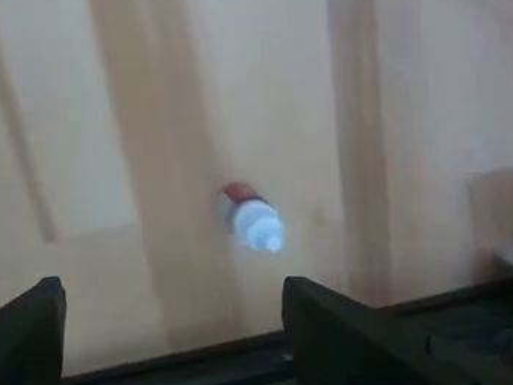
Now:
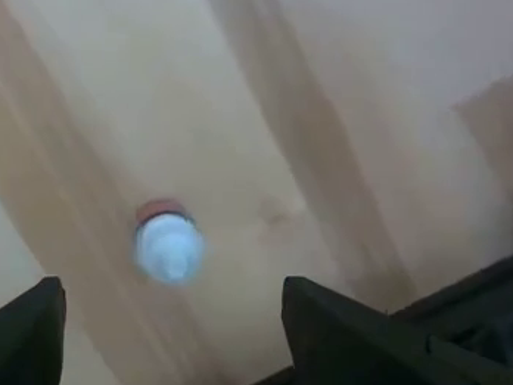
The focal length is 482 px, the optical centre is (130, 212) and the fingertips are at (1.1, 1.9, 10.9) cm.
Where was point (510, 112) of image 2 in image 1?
[499, 191]
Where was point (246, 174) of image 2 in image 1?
[312, 183]
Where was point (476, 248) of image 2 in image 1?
[442, 278]
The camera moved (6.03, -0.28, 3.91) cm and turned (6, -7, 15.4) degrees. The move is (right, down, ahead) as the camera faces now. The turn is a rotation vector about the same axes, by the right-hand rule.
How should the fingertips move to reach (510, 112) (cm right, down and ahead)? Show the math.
Same point in image 1: (499, 191)
Lens distortion: small
Without the rotation = (499, 191) rotated by (-6, 7, -15.4) degrees = (583, 126)
Disparity in x = 583 - 510 = 73 px
Pixels from centre = 583 - 130 = 453 px
Depth = (focal length · move right - pixels from centre · move ahead) / disparity = (482 · 6.03 - 453 · 3.91) / 73 = (2906.46 - 1771.23) / 73 = 1135.23 / 73 = 15.6 cm
Right of the camera ≈ 12.5 cm
Down from the camera ≈ -3.3 cm
Offset = (right, down, depth) - fingertips = (12.5, -3.3, 15.6) - (1.1, 1.9, 10.9) = (11.4, -5.2, 4.7) cm
Between the fingers? no
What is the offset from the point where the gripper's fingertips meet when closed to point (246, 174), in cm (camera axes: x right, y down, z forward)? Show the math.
Same point in image 1: (312, 183)
Lens distortion: small
Without the rotation = (312, 183) rotated by (-6, 7, -15.4) degrees = (372, 175)
Disparity in x = 372 - 246 = 126 px
Pixels from centre = 372 - 130 = 242 px
Depth = (focal length · move right - pixels from centre · move ahead) / disparity = (482 · 6.03 - 242 · 3.91) / 126 = (2906.46 - 946.22) / 126 = 1960.24 / 126 = 15.6 cm
Right of the camera = (x - centre x) · depth / focal length = (246 - 130) · 15.6 / 482 = 3.8 cm
Down from the camera = (y - centre y) · depth / focal length = (174 - 212) · 15.6 / 482 = -1.2 cm
Offset = (right, down, depth) - fingertips = (3.8, -1.2, 15.6) - (1.1, 1.9, 10.9) = (2.7, -3.1, 4.7) cm
Between the fingers? no
